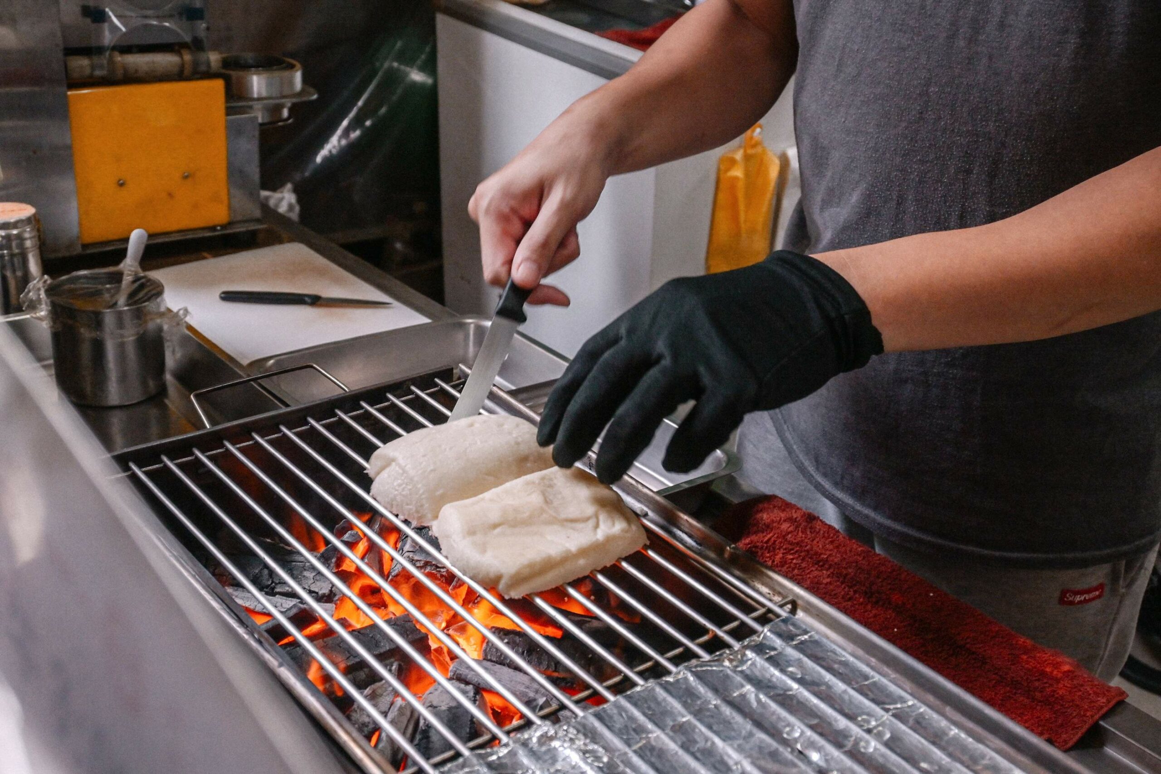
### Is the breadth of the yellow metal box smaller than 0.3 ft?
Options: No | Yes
No

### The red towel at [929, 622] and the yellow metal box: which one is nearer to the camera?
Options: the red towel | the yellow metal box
the red towel

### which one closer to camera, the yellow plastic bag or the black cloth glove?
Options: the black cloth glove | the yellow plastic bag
the black cloth glove

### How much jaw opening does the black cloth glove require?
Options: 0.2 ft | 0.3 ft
0.3 ft

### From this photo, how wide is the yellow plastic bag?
0.3 ft

